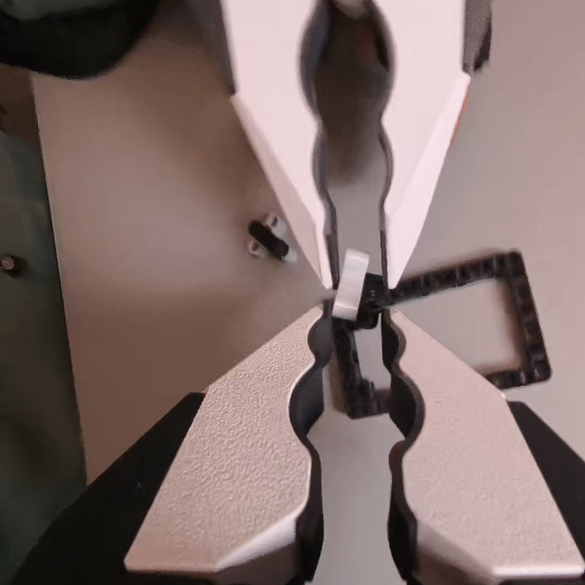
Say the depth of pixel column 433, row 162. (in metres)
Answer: 0.135 metres
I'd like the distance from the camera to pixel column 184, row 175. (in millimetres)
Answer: 289 millimetres
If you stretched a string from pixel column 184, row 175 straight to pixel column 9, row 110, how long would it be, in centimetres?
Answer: 20.7 centimetres
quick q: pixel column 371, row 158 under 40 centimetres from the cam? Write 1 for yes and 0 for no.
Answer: 1
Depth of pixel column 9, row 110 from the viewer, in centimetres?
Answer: 41.1 centimetres
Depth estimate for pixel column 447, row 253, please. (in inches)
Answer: 7.8 inches
